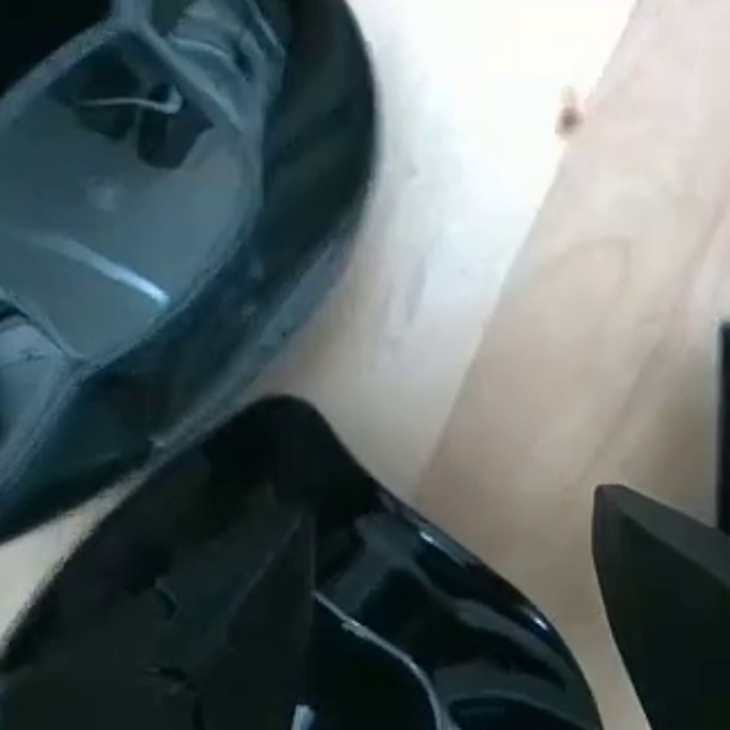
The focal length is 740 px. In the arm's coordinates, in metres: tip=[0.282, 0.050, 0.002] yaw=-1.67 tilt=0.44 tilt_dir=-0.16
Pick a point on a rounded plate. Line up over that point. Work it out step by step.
Rounded plate: pixel (430, 653)
Going straight down, the gripper lands at: (441, 509)
Gap right in the picture ≈ -0.003 m
Gap up in the picture ≈ -0.019 m
Picture right, in the arm's axes = (cos(yaw), sin(yaw)) = (cos(-1.67), sin(-1.67)) = (-0.099, -0.995)
Picture up, in the arm's axes = (-sin(yaw), cos(yaw)) = (0.995, -0.099)
Move = gap right · picture right + gap up · picture up = -0.003 · (-0.099, -0.995) + (-0.019) · (0.995, -0.099) = (-0.019, 0.005) m
Goal = tip + move = (0.282, 0.050) + (-0.019, 0.005) = (0.263, 0.055) m
Length of the move = √((-0.019)² + 0.005²) = 0.01965 m
Lined up before moving (within 0.02 m)? 0.01965 < 0.02, so yes
